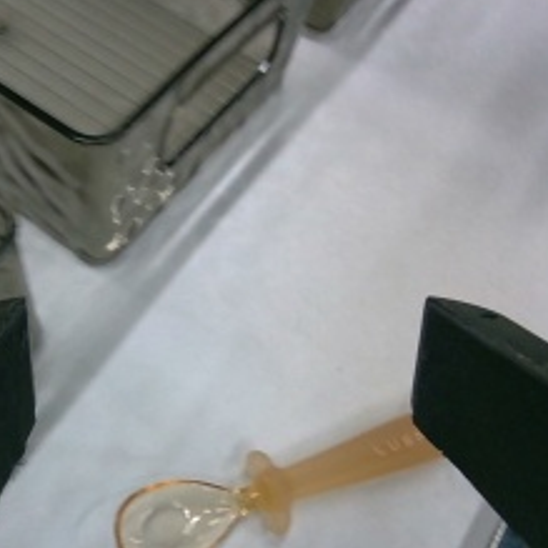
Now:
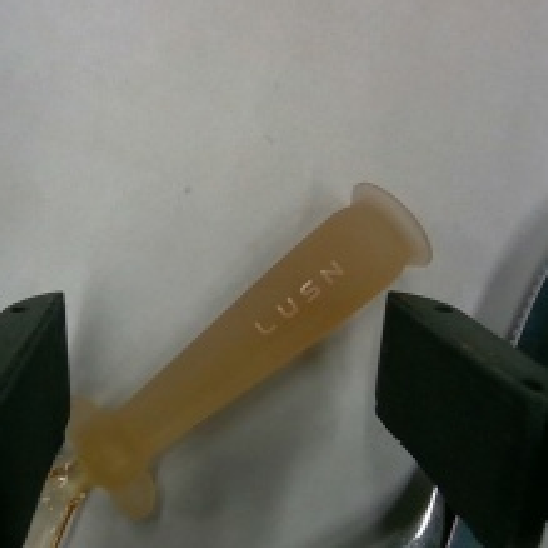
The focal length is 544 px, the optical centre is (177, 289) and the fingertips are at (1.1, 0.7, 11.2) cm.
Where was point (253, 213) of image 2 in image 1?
[374, 395]
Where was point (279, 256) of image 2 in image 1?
[384, 420]
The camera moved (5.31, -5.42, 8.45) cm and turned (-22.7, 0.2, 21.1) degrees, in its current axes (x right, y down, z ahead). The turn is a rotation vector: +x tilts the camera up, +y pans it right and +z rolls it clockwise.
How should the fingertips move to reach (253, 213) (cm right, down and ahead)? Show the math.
Same point in image 1: (374, 395)
Lens distortion: small
Without the rotation = (374, 395) rotated by (22.7, -0.2, -21.1) degrees = (363, 101)
Disparity in y = 101 - 213 = -112 px
Pixels from centre = 101 - 289 = -188 px
Depth = (focal length * move down - pixels from centre * move ahead) / disparity = (544 * (-5.42) - (-188) * 8.45) / (-112) = (-2948.48 - (-1588.6)) / (-112) = -1359.88 / (-112) = 12.1 cm
Right of the camera = (x - centre x) * depth / focal length = (253 - 177) * 12.1 / 544 = 1.7 cm
Down from the camera = (y - centre y) * depth / focal length = (213 - 289) * 12.1 / 544 = -1.7 cm
From the fingertips = (right, down, depth) - fingertips = (1.7, -1.7, 12.1) - (1.1, 0.7, 11.2) = (0.6, -2.4, 0.9) cm
Between the fingers? no
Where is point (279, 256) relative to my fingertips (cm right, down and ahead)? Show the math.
Same point in image 1: (384, 420)
Lens distortion: small
Without the rotation = (384, 420) rotated by (22.7, -0.2, -21.1) degrees = (378, 122)
Disparity in y = 122 - 256 = -134 px
Pixels from centre = 122 - 289 = -167 px
Depth = (focal length * move down - pixels from centre * move ahead) / disparity = (544 * (-5.42) - (-167) * 8.45) / (-134) = (-2948.48 - (-1411.15)) / (-134) = -1537.33 / (-134) = 11.5 cm
Right of the camera = (x - centre x) * depth / focal length = (279 - 177) * 11.5 / 544 = 2.2 cm
Down from the camera = (y - centre y) * depth / focal length = (256 - 289) * 11.5 / 544 = -0.7 cm
From the fingertips = (right, down, depth) - fingertips = (2.2, -0.7, 11.5) - (1.1, 0.7, 11.2) = (1.1, -1.4, 0.3) cm
Between the fingers? maybe
